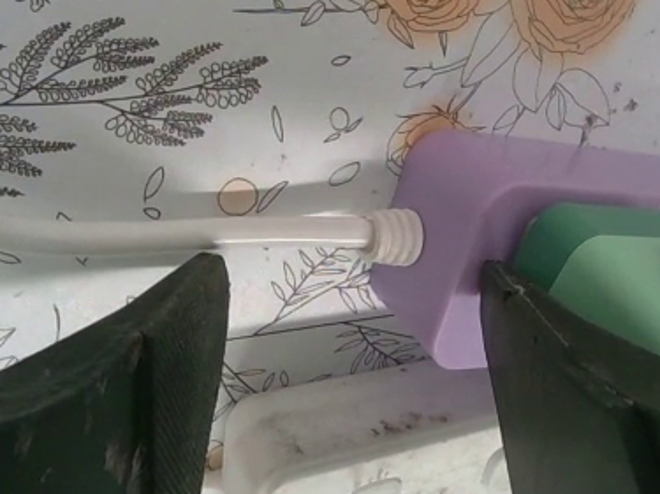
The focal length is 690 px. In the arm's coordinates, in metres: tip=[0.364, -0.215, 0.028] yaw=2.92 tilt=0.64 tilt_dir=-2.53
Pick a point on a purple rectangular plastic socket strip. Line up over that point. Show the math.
Purple rectangular plastic socket strip: at (458, 201)
Spot straight below the gripper: (332, 251)
Offset right in the picture ≈ 0.025 m
Offset up in the picture ≈ 0.013 m
Picture right, in the arm's axes = (cos(yaw), sin(yaw)) = (cos(2.92), sin(2.92)) = (-0.976, 0.220)
Picture up, in the arm's axes = (-sin(yaw), cos(yaw)) = (-0.220, -0.976)
Move = offset right * picture right + offset up * picture up = 0.025 * (-0.976, 0.220) + 0.013 * (-0.220, -0.976) = (-0.027, -0.007) m
Goal = tip + move = (0.364, -0.215) + (-0.027, -0.007) = (0.337, -0.222) m
Length of the move = sqrt((-0.027)^2 + (-0.007)^2) = 0.028 m
Already lined up (within 0.02 m)? 0.028 >= 0.02, so no
